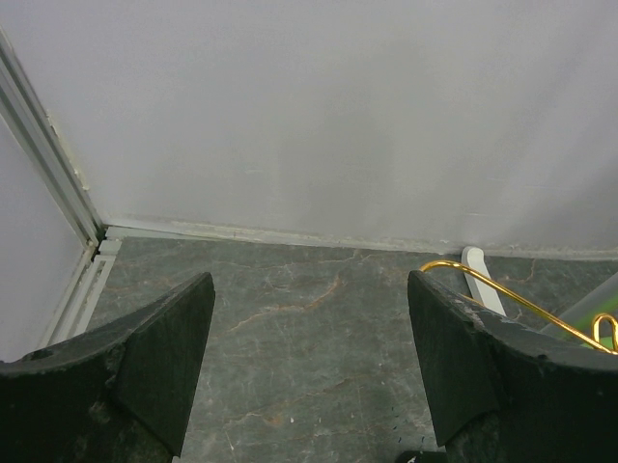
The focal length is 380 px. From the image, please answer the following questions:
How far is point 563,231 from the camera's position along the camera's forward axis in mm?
594

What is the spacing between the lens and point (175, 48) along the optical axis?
39.9cm

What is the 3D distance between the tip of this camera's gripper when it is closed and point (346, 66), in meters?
0.323

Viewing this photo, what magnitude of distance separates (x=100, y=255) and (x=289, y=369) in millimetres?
356

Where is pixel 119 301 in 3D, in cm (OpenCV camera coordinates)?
(-27.6, 9.9, 52.7)

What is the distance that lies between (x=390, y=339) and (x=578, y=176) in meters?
0.338

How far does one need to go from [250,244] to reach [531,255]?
47.1 centimetres

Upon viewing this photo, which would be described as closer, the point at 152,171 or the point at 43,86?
the point at 43,86

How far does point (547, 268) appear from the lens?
62.4 cm

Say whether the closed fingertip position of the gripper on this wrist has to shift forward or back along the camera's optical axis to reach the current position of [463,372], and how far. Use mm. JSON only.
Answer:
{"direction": "back", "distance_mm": 57}

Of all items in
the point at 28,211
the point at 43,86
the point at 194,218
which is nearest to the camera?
the point at 43,86

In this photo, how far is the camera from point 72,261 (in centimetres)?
58.6

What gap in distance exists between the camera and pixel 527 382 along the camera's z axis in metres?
0.065

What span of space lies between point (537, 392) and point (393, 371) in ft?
1.517

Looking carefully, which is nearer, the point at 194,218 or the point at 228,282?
the point at 228,282

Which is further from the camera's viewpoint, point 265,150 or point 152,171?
point 152,171

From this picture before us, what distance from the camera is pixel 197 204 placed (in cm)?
58.2

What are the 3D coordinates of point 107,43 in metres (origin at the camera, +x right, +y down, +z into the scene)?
(-0.223, -0.201, 0.400)

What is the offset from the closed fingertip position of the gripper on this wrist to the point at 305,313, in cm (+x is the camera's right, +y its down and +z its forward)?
(-1.1, 9.9, 38.7)

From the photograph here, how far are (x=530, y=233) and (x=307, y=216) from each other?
1.171 feet

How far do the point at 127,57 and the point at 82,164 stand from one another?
0.663 ft

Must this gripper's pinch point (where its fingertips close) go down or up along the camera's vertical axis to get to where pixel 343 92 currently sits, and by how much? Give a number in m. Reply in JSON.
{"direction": "up", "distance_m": 0.176}

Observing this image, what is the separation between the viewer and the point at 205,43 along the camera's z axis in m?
0.393

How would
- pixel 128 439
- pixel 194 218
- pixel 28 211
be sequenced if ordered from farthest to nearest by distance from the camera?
pixel 194 218, pixel 28 211, pixel 128 439

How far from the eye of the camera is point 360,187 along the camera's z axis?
533 mm

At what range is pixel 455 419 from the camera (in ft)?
0.323

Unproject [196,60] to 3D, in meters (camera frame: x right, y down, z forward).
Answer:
(-0.129, -0.186, 0.407)
